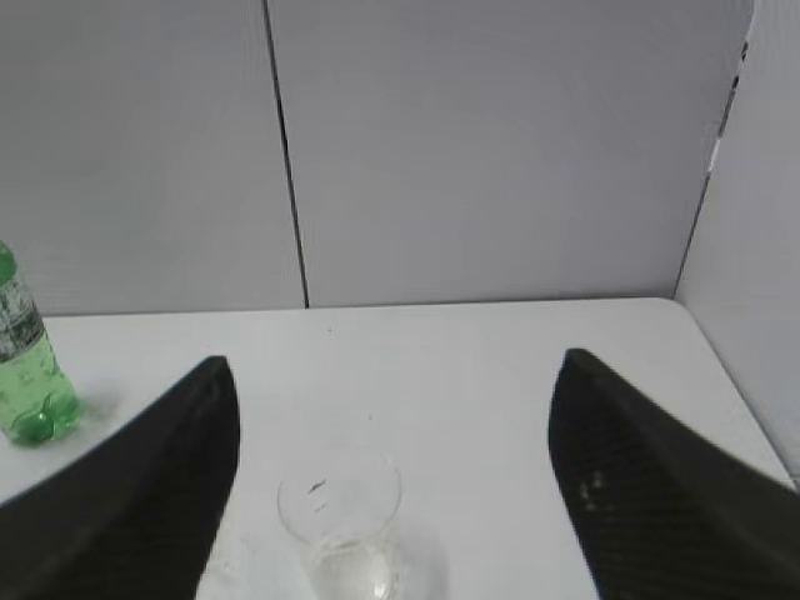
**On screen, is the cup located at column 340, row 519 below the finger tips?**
yes

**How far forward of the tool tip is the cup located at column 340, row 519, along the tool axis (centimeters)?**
22.8

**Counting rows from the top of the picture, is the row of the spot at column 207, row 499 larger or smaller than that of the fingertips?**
larger

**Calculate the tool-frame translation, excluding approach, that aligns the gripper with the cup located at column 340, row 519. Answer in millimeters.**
37 to the left / 264 down

